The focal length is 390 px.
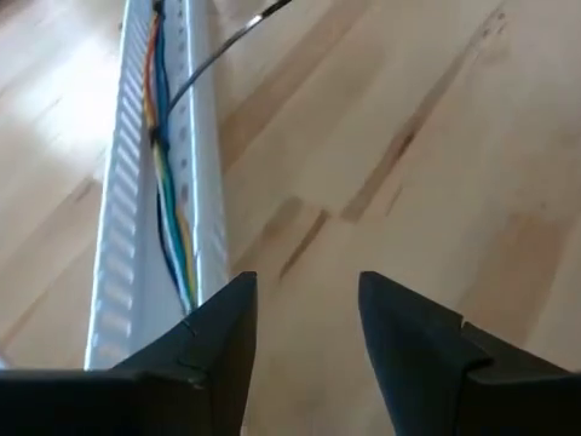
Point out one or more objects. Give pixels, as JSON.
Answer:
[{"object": "cables", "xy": [167, 182]}]

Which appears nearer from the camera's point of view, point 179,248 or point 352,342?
point 352,342

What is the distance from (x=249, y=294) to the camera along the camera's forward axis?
3.44 inches

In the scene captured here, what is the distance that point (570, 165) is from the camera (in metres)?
0.21

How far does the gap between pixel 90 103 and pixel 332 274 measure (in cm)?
23.8

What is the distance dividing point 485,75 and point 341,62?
3.71 inches

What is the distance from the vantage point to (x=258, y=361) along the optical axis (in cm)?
18.2

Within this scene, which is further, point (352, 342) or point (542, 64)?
point (542, 64)

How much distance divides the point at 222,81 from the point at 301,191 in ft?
0.40

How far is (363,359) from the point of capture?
0.18m

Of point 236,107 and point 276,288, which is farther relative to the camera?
point 236,107

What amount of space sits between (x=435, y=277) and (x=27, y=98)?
13.47 inches

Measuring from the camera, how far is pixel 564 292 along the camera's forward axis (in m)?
0.18

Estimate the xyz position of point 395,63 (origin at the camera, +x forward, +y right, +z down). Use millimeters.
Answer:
(273, 72, -106)

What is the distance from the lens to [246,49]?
307 millimetres

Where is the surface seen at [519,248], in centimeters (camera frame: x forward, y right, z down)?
(19.3, 11.0, 1.5)

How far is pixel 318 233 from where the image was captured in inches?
8.37

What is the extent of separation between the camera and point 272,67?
0.29m
